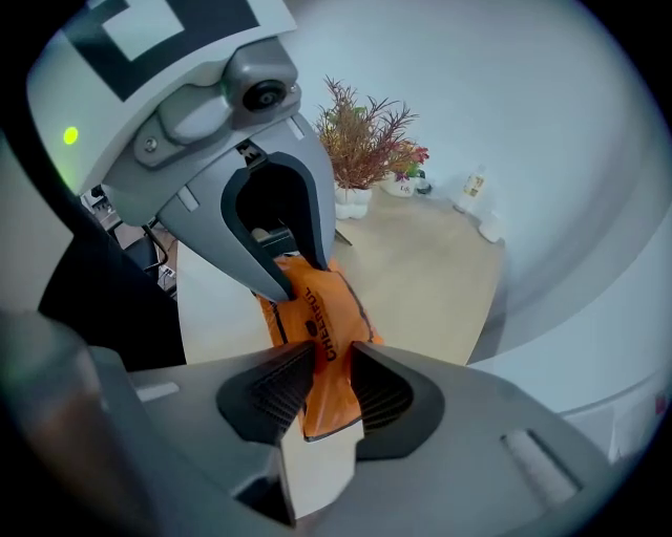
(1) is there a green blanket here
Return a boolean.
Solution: false
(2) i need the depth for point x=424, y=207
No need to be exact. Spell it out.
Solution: fifty centimetres
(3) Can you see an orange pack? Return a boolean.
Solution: true
